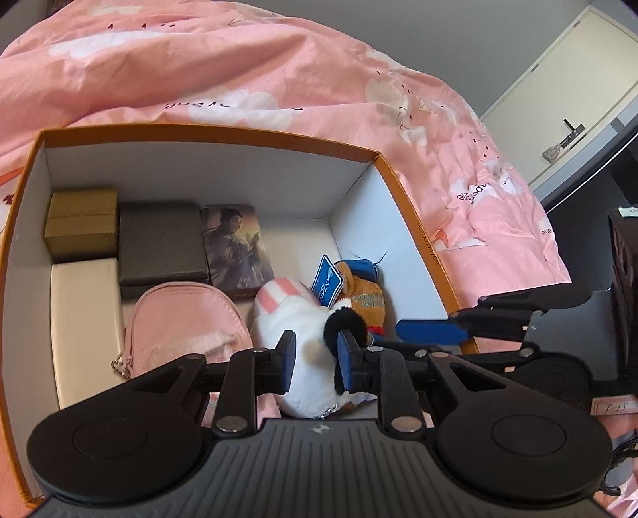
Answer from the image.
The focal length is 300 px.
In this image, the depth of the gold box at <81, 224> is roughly 15.8 cm.
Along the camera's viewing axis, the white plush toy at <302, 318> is 19.7 cm out.
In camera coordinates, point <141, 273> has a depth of 19.1 cm.
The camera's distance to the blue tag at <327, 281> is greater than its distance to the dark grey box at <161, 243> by 3.6 cm.
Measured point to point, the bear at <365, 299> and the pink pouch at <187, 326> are 14.2 cm apart.
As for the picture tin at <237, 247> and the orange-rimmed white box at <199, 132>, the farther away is the picture tin.
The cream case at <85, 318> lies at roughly 15.8 cm from the camera.
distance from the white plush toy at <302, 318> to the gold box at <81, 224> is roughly 17.5 cm
